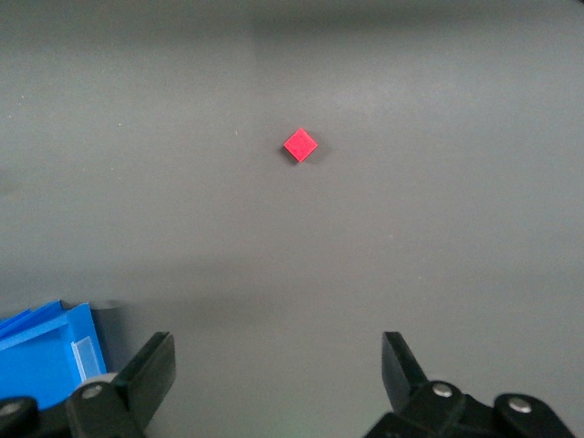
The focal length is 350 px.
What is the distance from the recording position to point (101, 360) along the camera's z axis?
57.2 cm

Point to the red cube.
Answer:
(300,144)

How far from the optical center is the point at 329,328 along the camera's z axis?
599 millimetres

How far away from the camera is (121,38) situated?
514 mm

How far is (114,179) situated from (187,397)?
1.300 feet

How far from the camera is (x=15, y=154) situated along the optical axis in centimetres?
54.4

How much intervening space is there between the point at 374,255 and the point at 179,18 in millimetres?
464

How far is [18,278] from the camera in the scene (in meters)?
0.58

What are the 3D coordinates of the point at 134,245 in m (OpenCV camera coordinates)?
(-0.259, 0.040, 0.571)

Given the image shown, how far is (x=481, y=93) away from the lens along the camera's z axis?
0.53 m

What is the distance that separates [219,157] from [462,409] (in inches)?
19.72

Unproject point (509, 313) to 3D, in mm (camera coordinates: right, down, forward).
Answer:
(366, 158, 595)

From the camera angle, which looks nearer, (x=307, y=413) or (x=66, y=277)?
(x=66, y=277)

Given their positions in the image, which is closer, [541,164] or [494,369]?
[541,164]

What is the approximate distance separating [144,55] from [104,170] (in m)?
0.18

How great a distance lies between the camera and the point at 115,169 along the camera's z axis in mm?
549

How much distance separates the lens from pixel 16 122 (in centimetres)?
53.5

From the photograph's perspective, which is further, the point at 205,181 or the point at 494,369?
the point at 494,369
